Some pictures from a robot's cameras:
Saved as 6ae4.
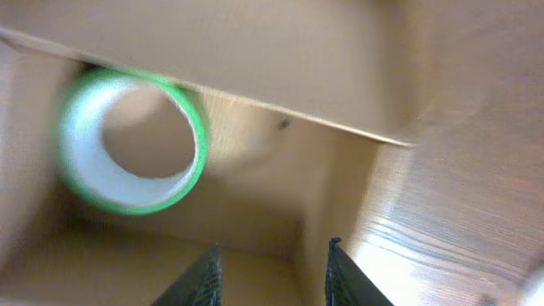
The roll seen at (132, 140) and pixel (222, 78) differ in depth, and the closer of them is pixel (222, 78).
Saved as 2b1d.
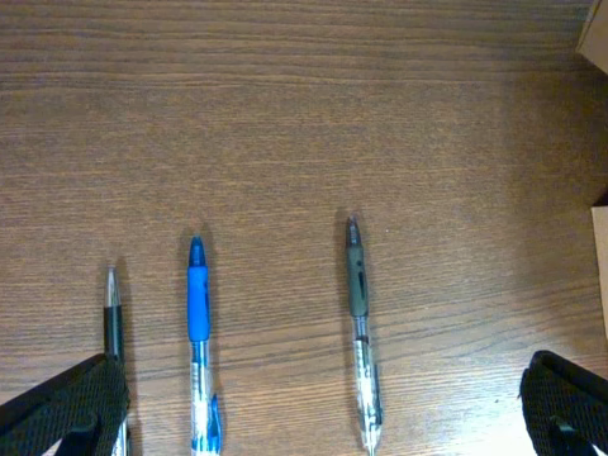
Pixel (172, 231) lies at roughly 0.237 m from the camera.
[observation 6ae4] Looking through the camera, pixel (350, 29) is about 0.188 m away.
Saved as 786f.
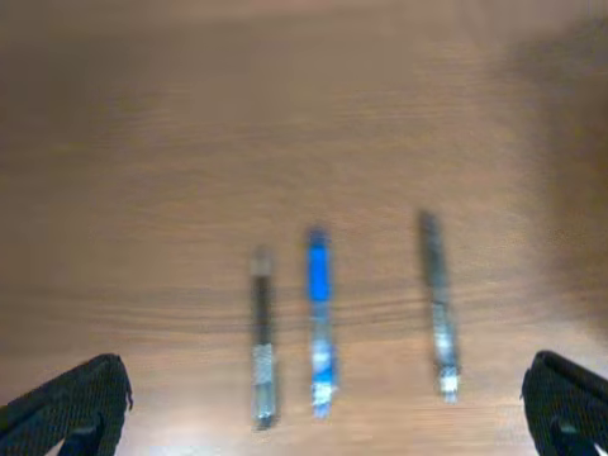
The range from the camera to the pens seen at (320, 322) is 0.324 m.
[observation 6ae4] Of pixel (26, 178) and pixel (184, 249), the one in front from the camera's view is pixel (26, 178).
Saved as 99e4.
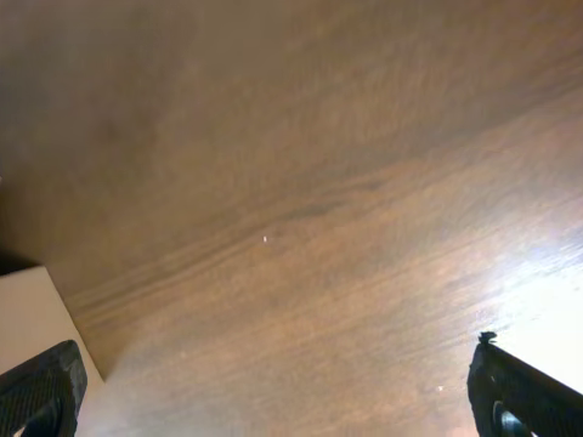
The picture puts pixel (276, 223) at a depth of 0.348 m.
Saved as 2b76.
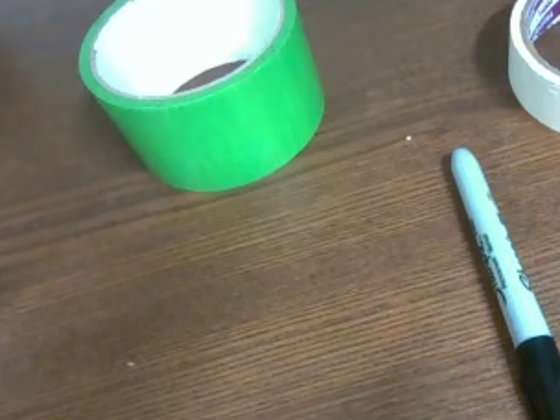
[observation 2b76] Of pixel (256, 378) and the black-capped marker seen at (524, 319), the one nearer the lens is the black-capped marker seen at (524, 319).
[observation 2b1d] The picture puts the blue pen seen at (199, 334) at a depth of 0.229 m.
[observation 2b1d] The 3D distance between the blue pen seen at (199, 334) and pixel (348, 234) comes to 0.100 m.
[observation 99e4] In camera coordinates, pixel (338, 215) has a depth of 0.340 m.
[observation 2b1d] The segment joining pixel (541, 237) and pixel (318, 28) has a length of 0.188 m.
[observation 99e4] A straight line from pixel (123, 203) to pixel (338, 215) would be 0.202 m long.
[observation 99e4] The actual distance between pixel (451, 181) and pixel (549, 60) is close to 0.115 m.
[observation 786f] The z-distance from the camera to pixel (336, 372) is 0.319 m.
